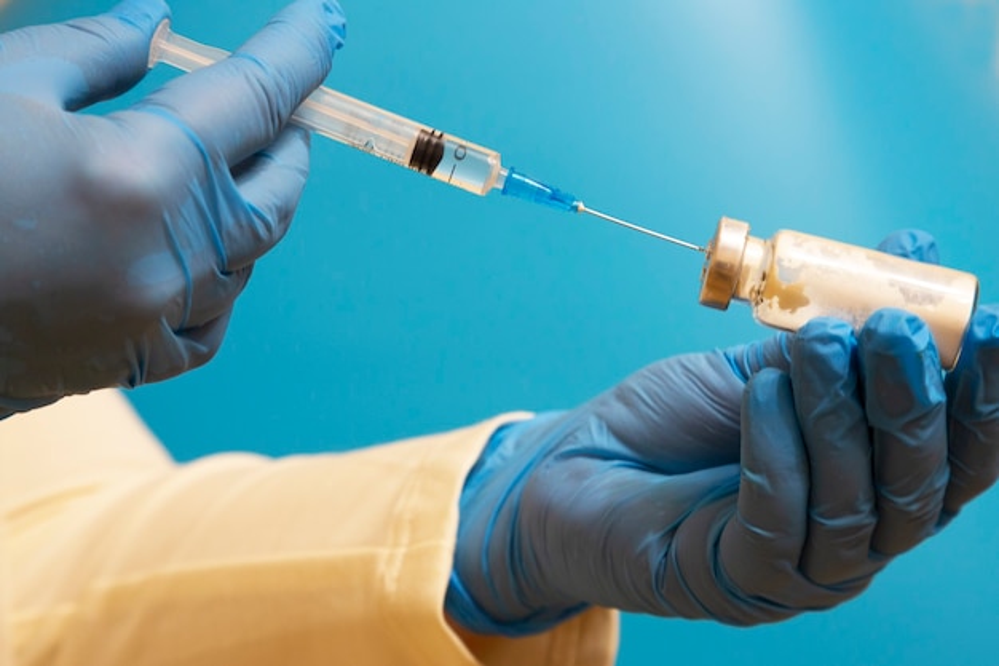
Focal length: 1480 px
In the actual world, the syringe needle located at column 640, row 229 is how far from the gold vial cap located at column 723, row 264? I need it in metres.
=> 0.029
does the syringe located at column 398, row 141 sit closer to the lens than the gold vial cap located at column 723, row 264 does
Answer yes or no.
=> no
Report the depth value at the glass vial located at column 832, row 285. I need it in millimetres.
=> 304
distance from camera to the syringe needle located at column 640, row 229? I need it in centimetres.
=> 33.1
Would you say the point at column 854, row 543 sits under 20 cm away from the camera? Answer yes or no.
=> no
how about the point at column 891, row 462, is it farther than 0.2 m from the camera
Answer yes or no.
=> yes
